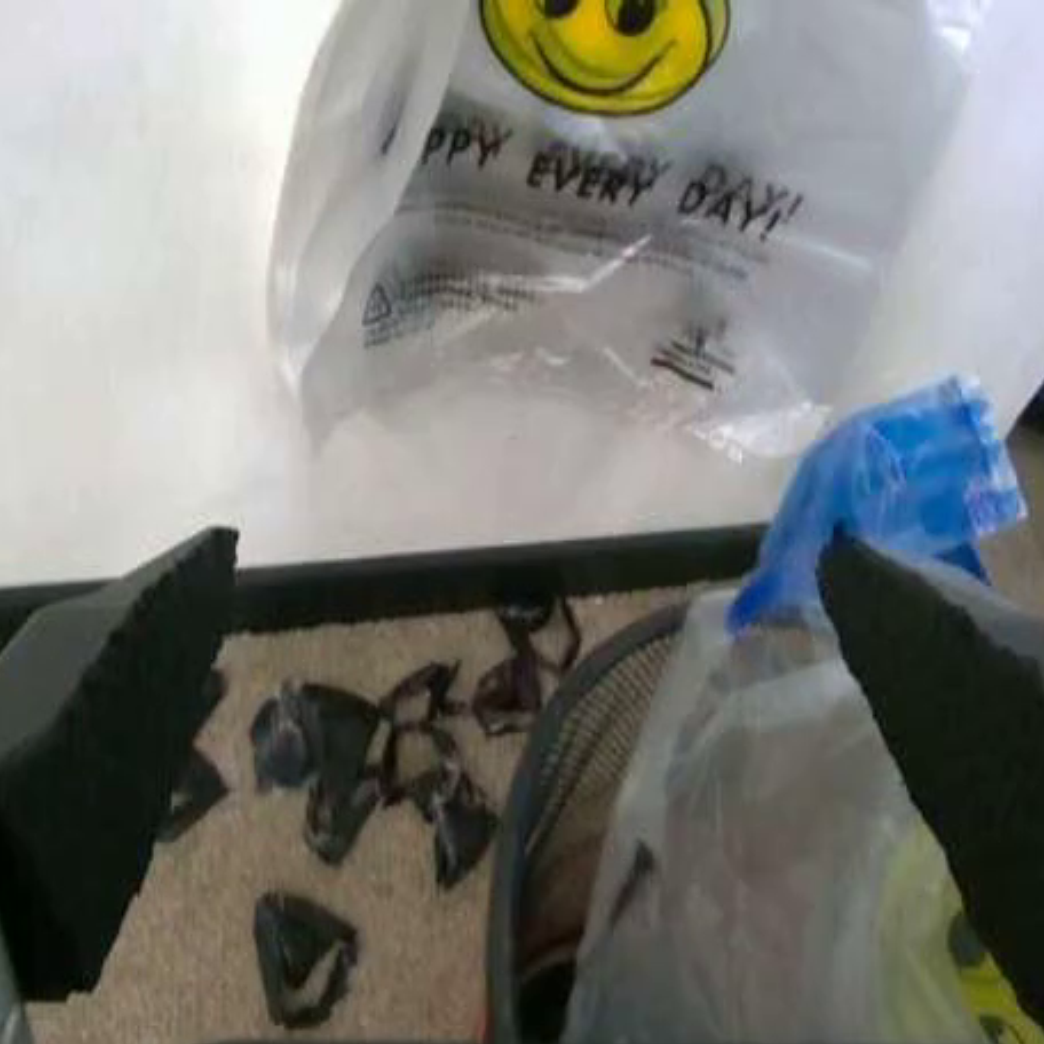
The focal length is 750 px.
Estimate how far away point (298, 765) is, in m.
0.518
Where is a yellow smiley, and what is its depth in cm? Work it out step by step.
Pixel: (591, 56)
Endpoints: (500, 57), (715, 57)
Size in pixels = 715 - 500 = 215 px
Physical size ~ 10.0 cm
Distance = focal length * physical size / size in pixels = 750 * 10.0 / 215 = 34.9 cm
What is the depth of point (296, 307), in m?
0.377
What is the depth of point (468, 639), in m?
0.599
